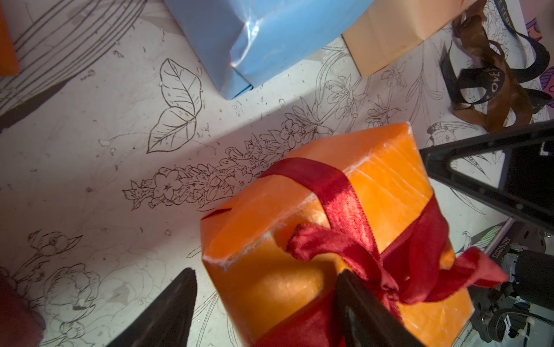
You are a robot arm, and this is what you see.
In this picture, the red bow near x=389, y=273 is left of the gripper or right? Right.
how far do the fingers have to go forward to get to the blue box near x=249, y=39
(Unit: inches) ~1.6 in.
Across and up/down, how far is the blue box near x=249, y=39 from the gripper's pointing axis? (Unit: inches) Left 0.3 in, up 3.8 in.
